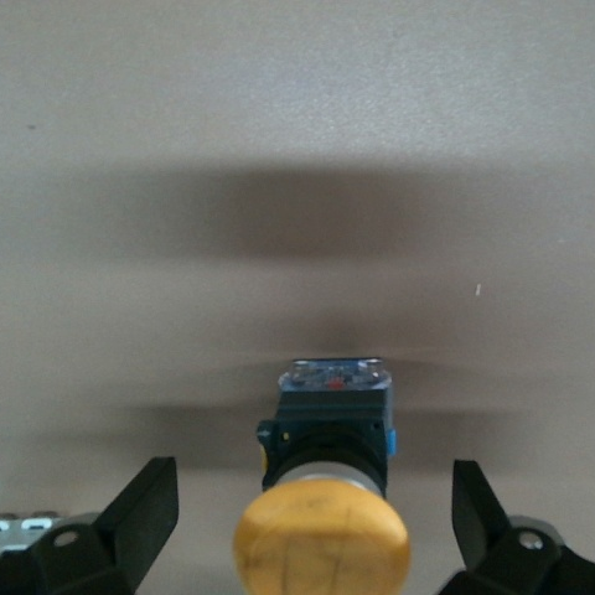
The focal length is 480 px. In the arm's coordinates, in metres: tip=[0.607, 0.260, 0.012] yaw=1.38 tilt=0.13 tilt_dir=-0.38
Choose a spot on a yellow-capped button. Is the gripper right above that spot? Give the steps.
Yellow-capped button: pixel (321, 534)
Spot straight below the gripper: (322, 453)
Gap right in the picture ≈ 0.006 m
Gap up in the picture ≈ 0.029 m, ignoring height (the point only appears below the landing spot because of the viewpoint)
Picture right, in the arm's axes = (cos(yaw), sin(yaw)) = (cos(1.38), sin(1.38)) = (0.190, 0.982)
Picture up, in the arm's axes = (-sin(yaw), cos(yaw)) = (-0.982, 0.190)
Move = gap right × picture right + gap up × picture up = 0.006 × (0.190, 0.982) + 0.029 × (-0.982, 0.190) = (-0.027, 0.011) m
Target = tip + move = (0.607, 0.260) + (-0.027, 0.011) = (0.580, 0.271) m
Distance to move = √((-0.027)² + 0.011²) = 0.029 m
Lined up (within 0.02 m)? 0.029 ≥ 0.02, so no
